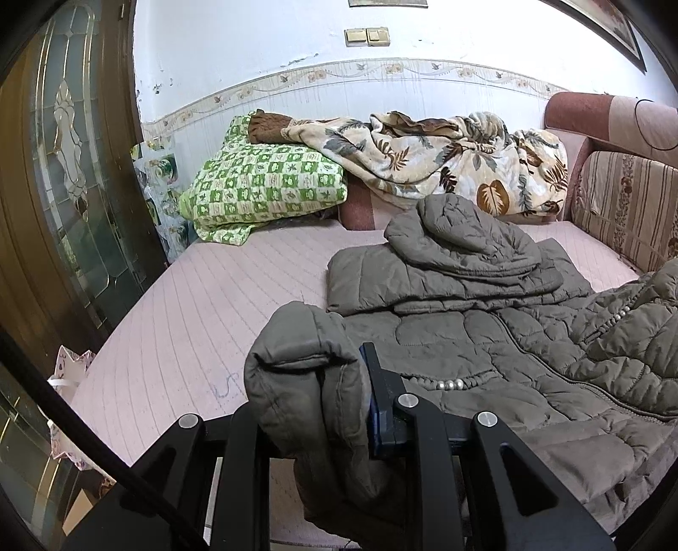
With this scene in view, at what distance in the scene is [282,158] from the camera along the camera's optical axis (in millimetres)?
651

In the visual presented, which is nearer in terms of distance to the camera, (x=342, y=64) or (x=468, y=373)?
(x=468, y=373)

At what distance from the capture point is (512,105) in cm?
73.3

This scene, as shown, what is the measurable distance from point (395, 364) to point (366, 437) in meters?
0.22

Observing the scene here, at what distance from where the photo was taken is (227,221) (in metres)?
0.73

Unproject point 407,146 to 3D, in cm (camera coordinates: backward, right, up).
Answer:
(-71.3, 21.6, 42.1)

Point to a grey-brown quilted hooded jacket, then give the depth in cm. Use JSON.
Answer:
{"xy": [487, 339], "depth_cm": 28.3}

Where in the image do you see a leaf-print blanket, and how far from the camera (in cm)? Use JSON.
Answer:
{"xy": [458, 161], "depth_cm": 67.3}

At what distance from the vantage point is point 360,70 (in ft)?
2.48

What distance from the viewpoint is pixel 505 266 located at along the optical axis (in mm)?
331

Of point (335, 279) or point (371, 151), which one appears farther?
point (371, 151)

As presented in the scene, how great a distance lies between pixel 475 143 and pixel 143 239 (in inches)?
53.12

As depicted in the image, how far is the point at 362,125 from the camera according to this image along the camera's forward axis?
765 mm

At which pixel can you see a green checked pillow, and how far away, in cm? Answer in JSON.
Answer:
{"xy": [263, 182], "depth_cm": 65.3}

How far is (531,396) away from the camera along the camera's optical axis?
19.7cm

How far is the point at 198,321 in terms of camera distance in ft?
1.43

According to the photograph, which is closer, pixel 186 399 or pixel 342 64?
pixel 186 399

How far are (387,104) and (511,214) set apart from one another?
61.7 centimetres

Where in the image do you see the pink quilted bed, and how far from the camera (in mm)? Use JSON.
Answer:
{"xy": [204, 305], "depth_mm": 480}

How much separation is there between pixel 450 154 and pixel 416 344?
2.123 feet

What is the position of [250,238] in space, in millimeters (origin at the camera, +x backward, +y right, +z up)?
(-741, -261, 130)

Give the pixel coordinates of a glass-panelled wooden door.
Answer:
[64,170]
